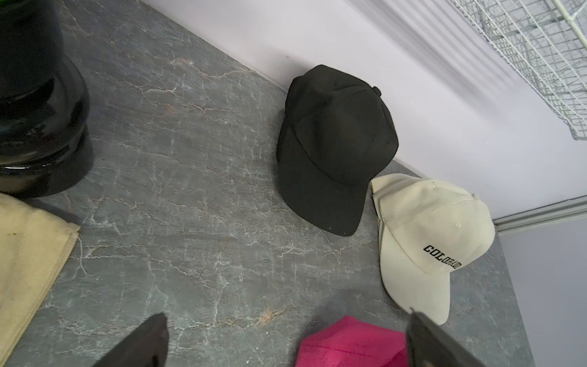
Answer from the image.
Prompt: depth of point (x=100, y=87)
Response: About 28.8 centimeters from the camera.

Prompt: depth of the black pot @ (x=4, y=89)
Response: About 12.9 centimeters from the camera.

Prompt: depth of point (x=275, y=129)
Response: About 41.7 centimeters from the camera.

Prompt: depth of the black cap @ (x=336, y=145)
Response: About 34.6 centimeters from the camera.

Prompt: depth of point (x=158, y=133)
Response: About 30.6 centimeters from the camera.

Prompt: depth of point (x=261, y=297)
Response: About 29.5 centimeters from the camera.

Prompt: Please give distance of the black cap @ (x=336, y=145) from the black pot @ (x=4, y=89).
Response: Roughly 31.1 centimeters.

